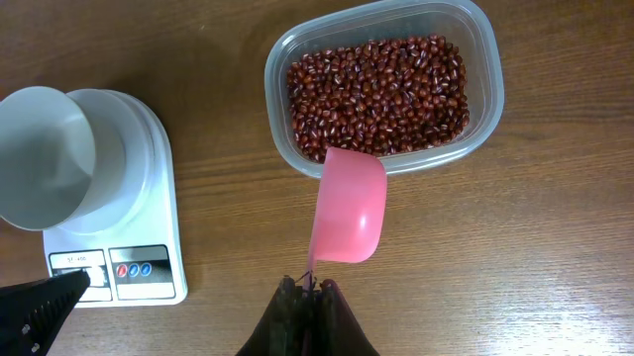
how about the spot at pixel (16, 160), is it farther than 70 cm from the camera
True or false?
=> false
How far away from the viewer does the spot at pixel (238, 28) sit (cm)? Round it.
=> The depth is 33 cm.
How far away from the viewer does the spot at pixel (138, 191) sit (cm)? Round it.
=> 30 cm, roughly.
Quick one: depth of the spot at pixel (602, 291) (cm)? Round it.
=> I'd estimate 26 cm.
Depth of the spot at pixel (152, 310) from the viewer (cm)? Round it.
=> The spot at pixel (152, 310) sits about 34 cm away.
